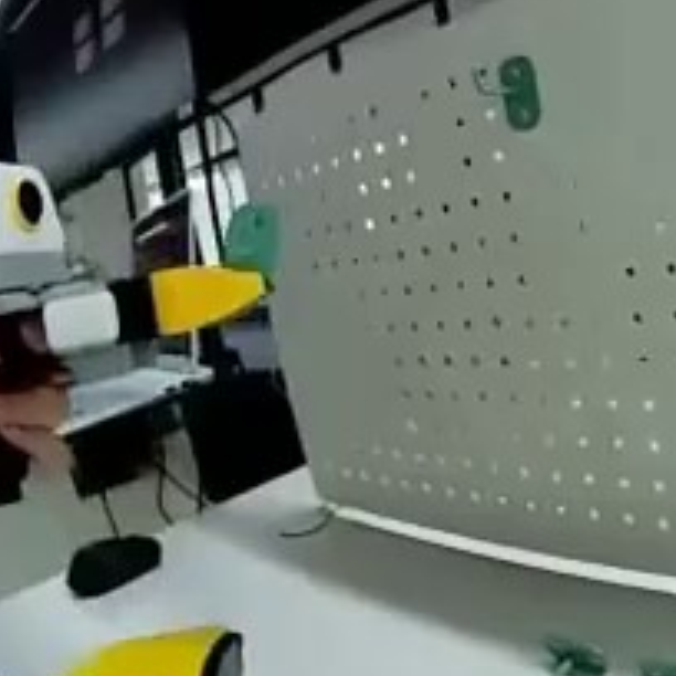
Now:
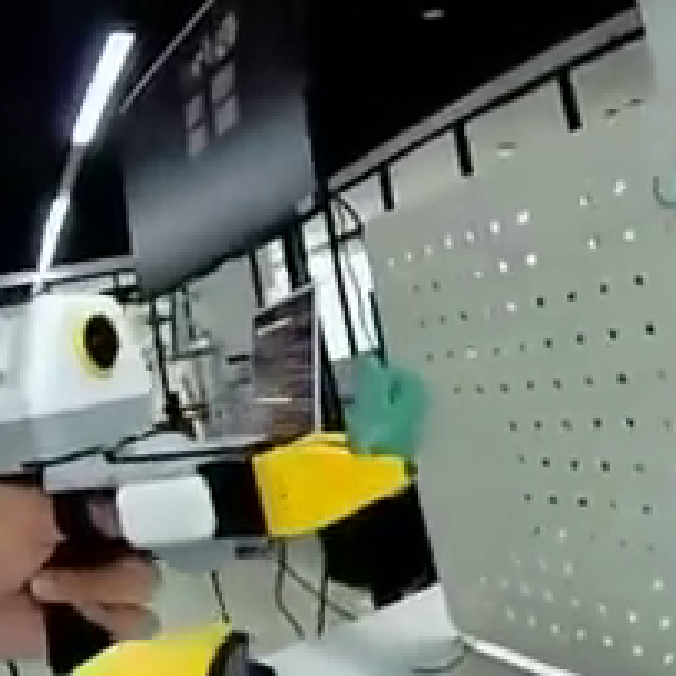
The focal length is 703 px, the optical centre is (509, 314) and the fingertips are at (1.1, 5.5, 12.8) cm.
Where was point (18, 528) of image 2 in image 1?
out of view
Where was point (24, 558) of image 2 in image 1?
out of view
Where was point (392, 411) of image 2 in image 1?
[257, 236]
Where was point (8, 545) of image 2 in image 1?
out of view
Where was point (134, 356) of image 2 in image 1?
[52, 217]
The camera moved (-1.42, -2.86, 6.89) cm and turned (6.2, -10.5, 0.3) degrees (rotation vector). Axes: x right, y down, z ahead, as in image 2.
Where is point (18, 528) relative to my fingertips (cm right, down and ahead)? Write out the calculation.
Same point in image 1: out of view, so can't triangulate
Estimated depth ≈ 20.7 cm
Right of the camera ≈ -18.4 cm
Down from the camera ≈ 8.0 cm
From the fingertips = (right, down, depth) - fingertips = (-18.4, 8.0, 20.7) - (1.1, 5.5, 12.8) = (-19.5, 2.5, 7.9) cm
Would the fingertips close on that exact spot? no
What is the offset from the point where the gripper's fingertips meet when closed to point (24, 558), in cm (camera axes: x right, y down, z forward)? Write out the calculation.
Same point in image 1: out of view, so can't triangulate
Estimated depth ≈ 20.8 cm
Right of the camera ≈ -18.4 cm
Down from the camera ≈ 9.3 cm
From the fingertips = (right, down, depth) - fingertips = (-18.4, 9.3, 20.8) - (1.1, 5.5, 12.8) = (-19.5, 3.8, 8.0) cm
Would the fingertips close on that exact spot? no
